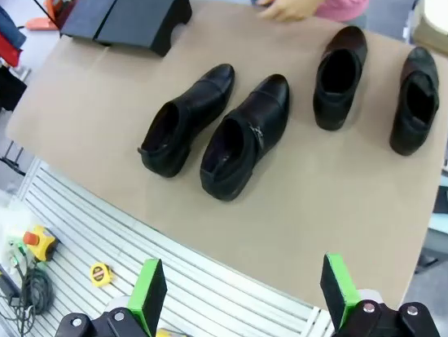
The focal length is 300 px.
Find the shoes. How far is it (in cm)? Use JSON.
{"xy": [247, 135], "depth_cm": 47.3}
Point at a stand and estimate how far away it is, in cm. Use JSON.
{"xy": [128, 5], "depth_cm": 67.3}
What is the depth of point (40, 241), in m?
0.70
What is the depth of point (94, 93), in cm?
70.7
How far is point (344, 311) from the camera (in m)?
0.10
